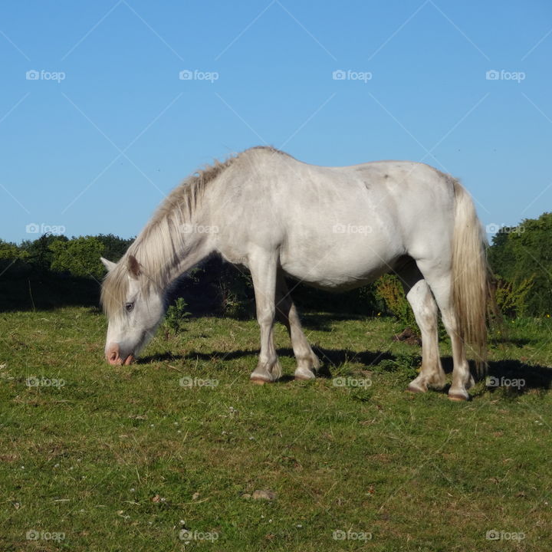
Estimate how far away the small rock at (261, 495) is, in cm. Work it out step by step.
Opposite edges: (251, 494), (275, 495)
Real size ~ 16.6 cm
Size in pixels = sqrt((275 - 251)**2 + (495 - 494)**2) = 24 px
Focal length ~ 740 px
Depth = focal length * real size / size in pixels = 740 * 16.6 / 24 = 511.8 cm
